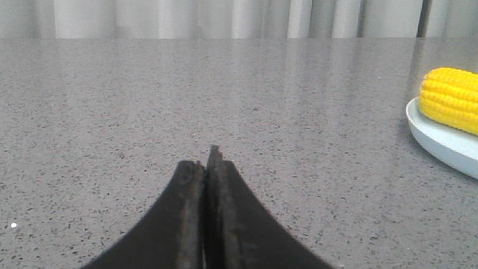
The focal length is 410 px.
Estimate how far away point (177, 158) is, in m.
0.332
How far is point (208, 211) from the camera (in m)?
0.106
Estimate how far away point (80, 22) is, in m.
0.724
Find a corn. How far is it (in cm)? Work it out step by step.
Location: (448, 92)
Endpoints: (448, 68), (448, 125)
Size in the image = 125 - 68 = 57 px
Actual size ~ 5.2 cm
Depth = focal length * actual size / size in the image = 410 * 5.2 / 57 = 37.4 cm
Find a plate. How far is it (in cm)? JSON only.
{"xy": [447, 146], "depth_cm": 31.1}
